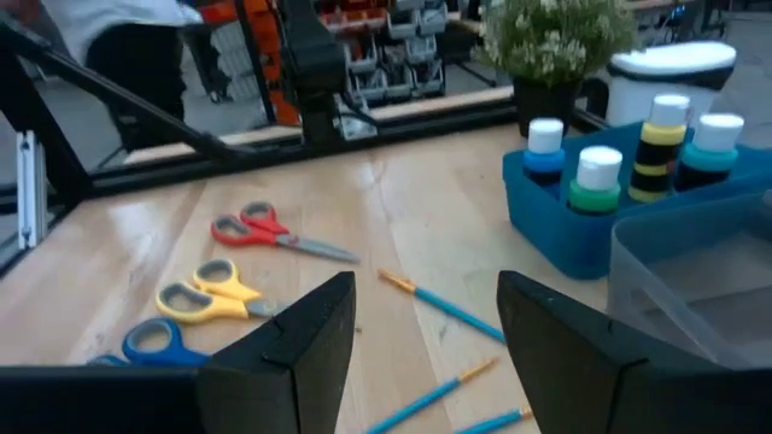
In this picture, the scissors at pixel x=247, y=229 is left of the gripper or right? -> left
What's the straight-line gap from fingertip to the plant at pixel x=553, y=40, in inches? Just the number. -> 16.4
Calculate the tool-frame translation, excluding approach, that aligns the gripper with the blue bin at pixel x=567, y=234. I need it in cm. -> right: 12.3 and down: 5.7
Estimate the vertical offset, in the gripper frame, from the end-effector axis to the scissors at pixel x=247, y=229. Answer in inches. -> down: 4.0
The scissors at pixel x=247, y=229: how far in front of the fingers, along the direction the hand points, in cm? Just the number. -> 29.8
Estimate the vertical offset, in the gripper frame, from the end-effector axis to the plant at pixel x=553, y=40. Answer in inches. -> up: 3.6
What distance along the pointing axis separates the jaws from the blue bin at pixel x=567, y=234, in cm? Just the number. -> 17.5
